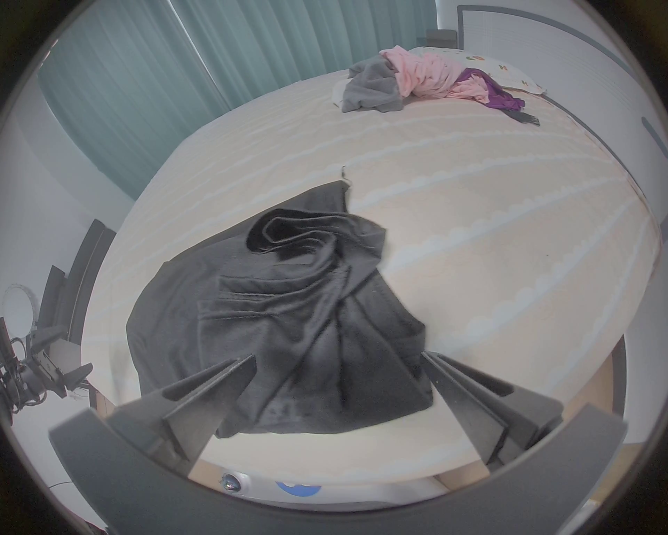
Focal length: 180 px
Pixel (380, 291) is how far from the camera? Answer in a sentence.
The distance from the camera to pixel (380, 291) is 0.136 metres.
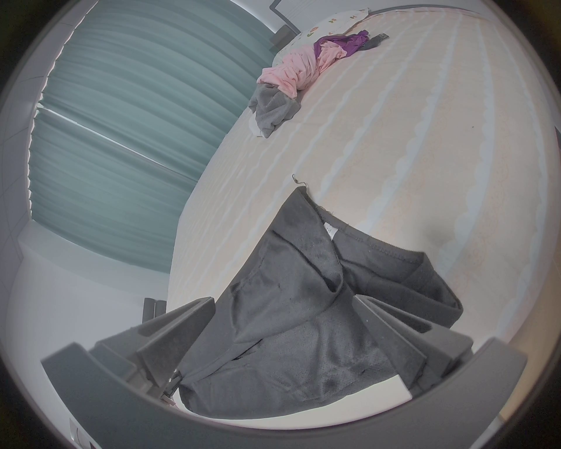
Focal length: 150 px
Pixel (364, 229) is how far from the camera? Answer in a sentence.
The distance from the camera to pixel (364, 229) is 0.136 metres.
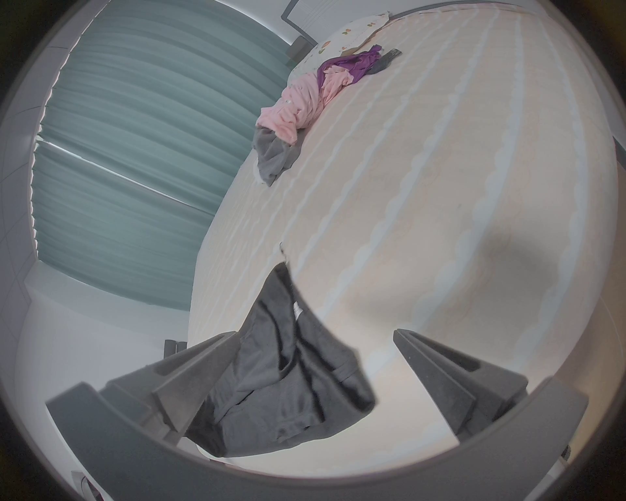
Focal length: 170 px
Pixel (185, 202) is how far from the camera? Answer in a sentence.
The distance from the camera to pixel (185, 202) is 1.330 metres.
